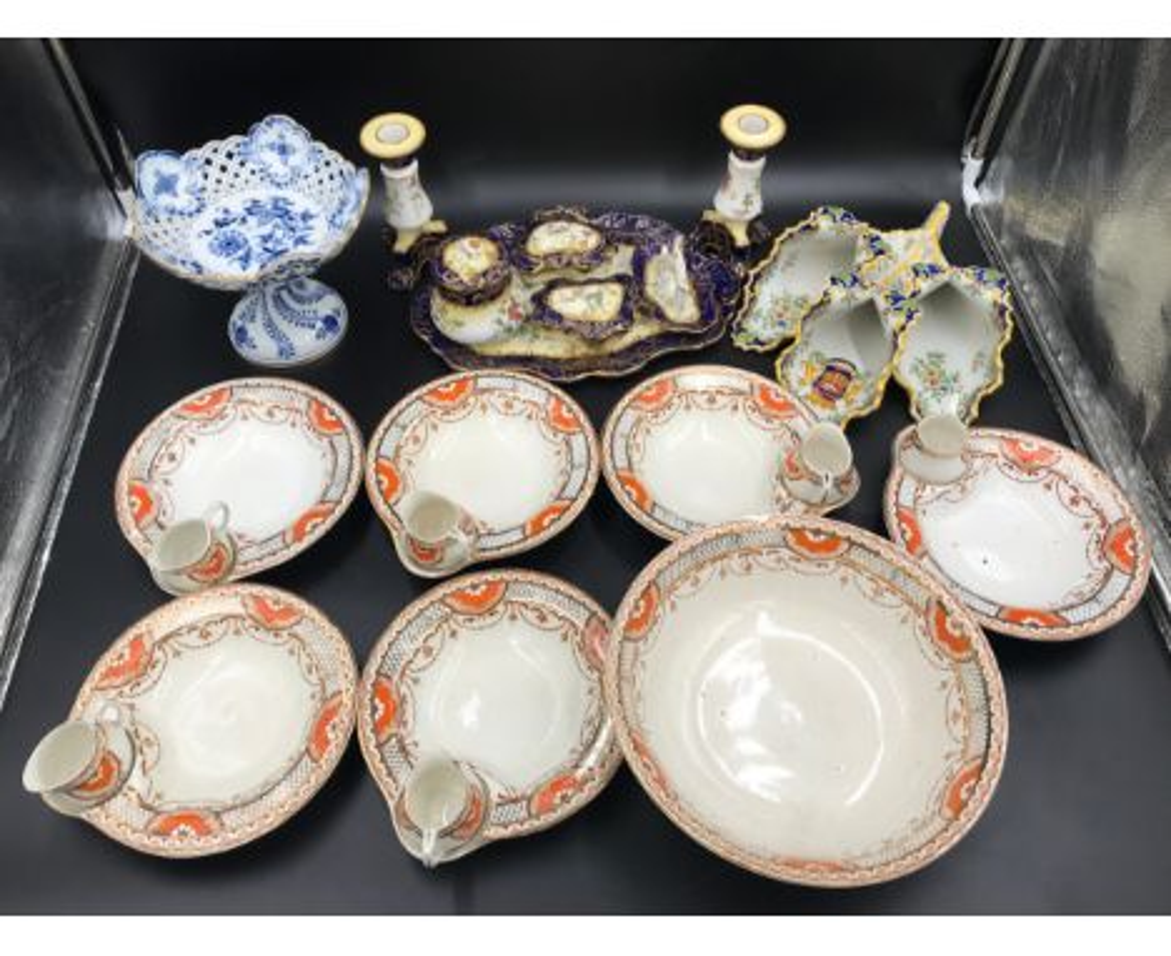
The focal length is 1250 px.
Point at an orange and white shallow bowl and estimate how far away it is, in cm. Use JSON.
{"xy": [806, 701], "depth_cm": 87.3}
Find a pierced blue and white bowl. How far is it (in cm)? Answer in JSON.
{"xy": [256, 231], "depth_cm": 111.6}
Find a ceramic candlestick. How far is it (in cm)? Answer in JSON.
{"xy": [404, 191], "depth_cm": 112.3}
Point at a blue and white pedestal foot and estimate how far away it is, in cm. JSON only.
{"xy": [288, 324], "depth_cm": 110.4}
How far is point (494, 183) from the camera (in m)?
1.269
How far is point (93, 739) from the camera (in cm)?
84.1
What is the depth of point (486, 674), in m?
0.925
